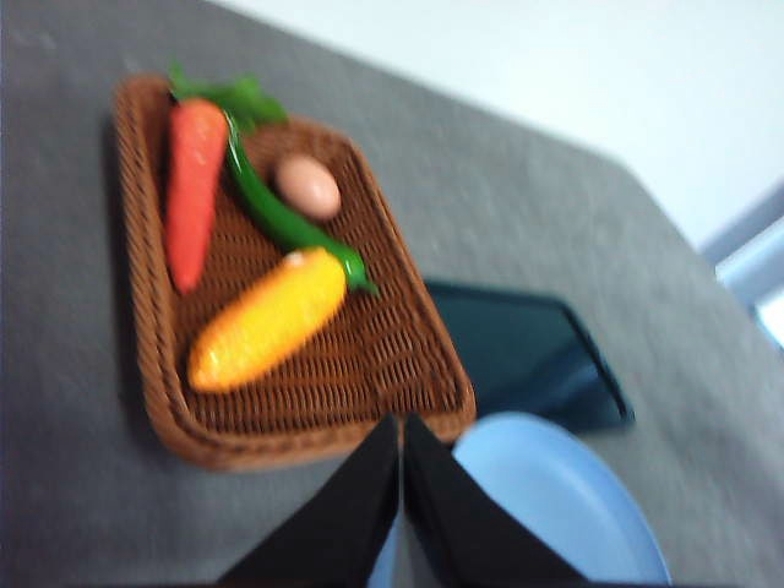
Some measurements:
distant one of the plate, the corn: the plate
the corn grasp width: 47 mm
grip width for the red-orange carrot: 31 mm
